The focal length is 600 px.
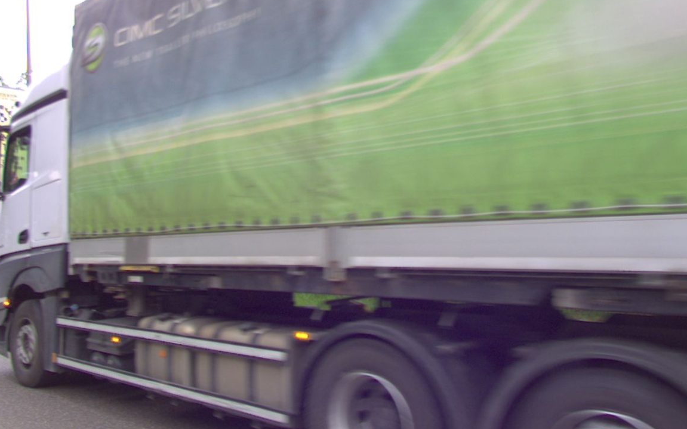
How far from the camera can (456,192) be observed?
10.2ft

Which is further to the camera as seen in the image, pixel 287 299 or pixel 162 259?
pixel 162 259

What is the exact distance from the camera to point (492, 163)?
300cm

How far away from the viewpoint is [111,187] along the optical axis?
17.9 ft

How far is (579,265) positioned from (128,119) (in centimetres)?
397

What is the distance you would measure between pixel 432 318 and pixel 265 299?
1.46 meters

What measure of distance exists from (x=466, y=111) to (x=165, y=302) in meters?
4.29

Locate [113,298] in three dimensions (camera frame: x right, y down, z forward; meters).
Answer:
(-2.16, 0.76, 5.53)

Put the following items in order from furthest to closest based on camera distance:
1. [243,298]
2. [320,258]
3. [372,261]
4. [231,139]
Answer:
[243,298], [231,139], [320,258], [372,261]

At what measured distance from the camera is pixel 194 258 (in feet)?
15.0

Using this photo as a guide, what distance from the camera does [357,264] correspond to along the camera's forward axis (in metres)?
3.55

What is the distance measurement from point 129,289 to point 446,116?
3.81 metres

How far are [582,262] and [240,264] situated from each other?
7.71ft

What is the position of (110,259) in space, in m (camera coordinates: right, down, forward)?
(-2.13, 0.40, 5.42)

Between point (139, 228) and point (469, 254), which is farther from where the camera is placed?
point (139, 228)

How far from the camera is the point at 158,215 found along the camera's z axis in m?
4.88

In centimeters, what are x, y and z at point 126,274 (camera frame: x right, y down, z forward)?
(-190, 51, 517)

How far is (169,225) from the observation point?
15.8ft

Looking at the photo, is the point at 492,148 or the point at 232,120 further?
the point at 232,120

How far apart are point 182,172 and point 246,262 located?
0.98m

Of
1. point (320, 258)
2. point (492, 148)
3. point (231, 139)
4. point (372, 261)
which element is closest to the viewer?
point (492, 148)

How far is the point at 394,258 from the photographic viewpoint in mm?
3288

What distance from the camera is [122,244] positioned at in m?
5.48
